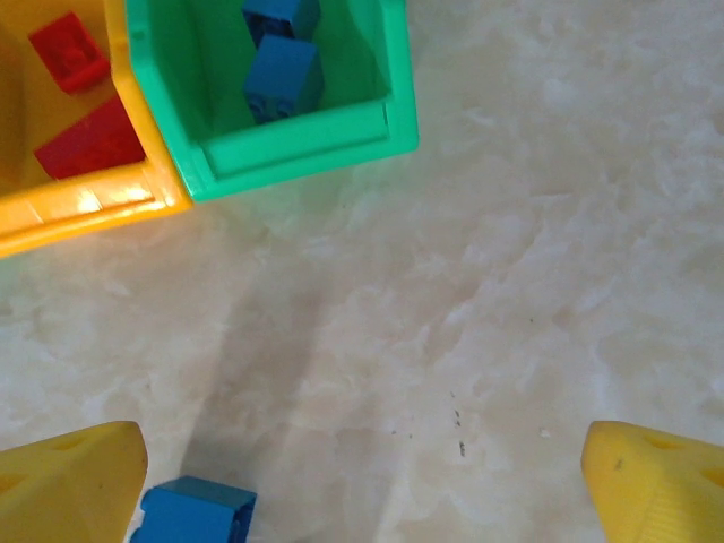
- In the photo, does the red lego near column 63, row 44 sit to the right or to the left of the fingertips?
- left
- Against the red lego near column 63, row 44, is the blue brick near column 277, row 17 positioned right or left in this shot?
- right
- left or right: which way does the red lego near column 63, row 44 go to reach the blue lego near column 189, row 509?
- right
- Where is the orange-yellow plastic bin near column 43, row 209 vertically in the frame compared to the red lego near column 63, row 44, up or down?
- down
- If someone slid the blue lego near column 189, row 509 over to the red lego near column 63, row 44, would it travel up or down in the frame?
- up
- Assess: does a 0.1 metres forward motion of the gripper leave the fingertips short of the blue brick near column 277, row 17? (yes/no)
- yes
